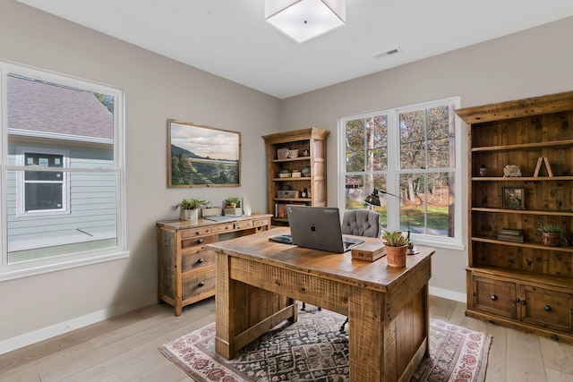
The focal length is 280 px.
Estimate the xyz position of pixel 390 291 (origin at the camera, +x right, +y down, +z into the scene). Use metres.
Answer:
(0.54, 0.52, 1.45)

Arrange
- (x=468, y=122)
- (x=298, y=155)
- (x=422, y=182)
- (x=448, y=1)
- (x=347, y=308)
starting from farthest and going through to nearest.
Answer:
(x=298, y=155) → (x=422, y=182) → (x=468, y=122) → (x=448, y=1) → (x=347, y=308)

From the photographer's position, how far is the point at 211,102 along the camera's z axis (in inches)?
148

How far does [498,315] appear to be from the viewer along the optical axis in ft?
8.55

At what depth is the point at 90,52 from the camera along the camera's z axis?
269 cm

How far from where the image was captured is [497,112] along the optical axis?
2605 mm

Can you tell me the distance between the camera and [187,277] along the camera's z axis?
9.61 feet

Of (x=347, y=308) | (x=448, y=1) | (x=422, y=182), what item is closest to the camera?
(x=347, y=308)

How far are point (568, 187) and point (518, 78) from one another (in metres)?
1.14

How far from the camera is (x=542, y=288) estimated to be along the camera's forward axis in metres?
2.40

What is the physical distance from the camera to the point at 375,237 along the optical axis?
2.65 meters

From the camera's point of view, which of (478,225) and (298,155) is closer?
(478,225)

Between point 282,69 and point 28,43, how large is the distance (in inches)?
97.5

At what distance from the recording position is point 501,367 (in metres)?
1.99

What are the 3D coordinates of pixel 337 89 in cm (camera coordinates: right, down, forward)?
(74, -148, 412)

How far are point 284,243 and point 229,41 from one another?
7.12 ft

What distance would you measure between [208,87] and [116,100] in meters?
1.16

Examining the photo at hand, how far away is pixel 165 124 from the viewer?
10.7ft

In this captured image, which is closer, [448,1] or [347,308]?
[347,308]

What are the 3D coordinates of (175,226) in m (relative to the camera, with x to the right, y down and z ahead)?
(-1.13, 0.36, 2.86)

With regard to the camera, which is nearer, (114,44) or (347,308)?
(347,308)

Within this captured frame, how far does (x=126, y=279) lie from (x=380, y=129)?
11.6 ft

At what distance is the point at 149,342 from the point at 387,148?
3.37m
